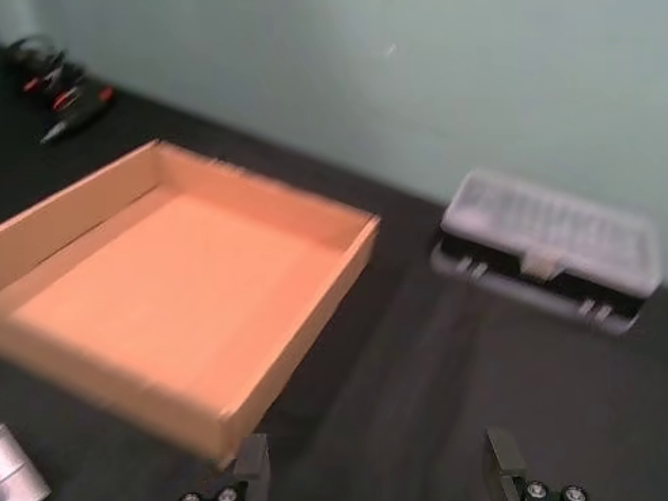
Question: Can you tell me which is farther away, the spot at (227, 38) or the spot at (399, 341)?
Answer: the spot at (227, 38)

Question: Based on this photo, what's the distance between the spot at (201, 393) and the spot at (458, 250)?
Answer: 21.8 cm

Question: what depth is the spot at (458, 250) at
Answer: 41.1 cm

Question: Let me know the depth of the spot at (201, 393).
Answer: 30.0 cm

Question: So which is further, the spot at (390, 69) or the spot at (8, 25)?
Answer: the spot at (8, 25)

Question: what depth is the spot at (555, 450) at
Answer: 30.7 cm

